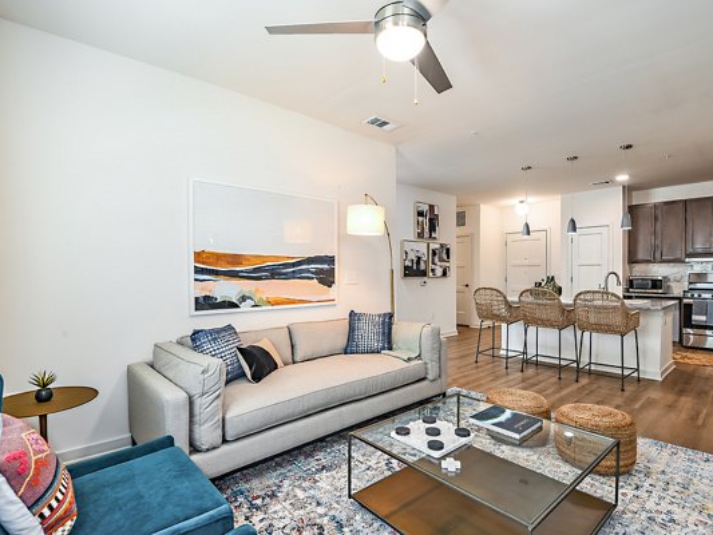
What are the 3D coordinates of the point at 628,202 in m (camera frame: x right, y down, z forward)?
(4.94, -1.18, 6.90)

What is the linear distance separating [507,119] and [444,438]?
315cm

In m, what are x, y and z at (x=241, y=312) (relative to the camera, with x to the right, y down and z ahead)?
(-0.99, 0.38, 3.32)

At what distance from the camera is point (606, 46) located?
255cm

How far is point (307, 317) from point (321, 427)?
1.36 m

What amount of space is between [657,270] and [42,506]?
28.4 feet

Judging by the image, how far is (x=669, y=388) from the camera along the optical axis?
396 cm

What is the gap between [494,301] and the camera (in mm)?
5024

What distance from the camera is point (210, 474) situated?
2.14m

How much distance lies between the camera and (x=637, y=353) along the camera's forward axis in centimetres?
427

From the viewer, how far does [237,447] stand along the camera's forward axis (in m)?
2.24

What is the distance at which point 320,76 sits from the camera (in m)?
3.03

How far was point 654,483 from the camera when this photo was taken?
2207 mm

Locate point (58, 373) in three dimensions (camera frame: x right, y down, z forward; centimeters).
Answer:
(-194, 69, 254)

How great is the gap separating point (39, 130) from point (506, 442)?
133 inches

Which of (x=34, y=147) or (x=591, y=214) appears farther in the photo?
(x=591, y=214)

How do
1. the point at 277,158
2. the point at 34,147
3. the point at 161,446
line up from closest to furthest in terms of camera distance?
the point at 161,446
the point at 34,147
the point at 277,158

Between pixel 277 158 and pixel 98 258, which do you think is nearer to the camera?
pixel 98 258

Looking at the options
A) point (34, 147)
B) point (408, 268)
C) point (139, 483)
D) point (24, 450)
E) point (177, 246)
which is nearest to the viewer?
point (24, 450)

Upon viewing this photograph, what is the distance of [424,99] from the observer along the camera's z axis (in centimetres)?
339

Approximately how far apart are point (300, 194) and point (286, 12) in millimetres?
1668

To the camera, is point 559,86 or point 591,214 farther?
point 591,214

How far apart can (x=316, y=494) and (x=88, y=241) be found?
2207 mm
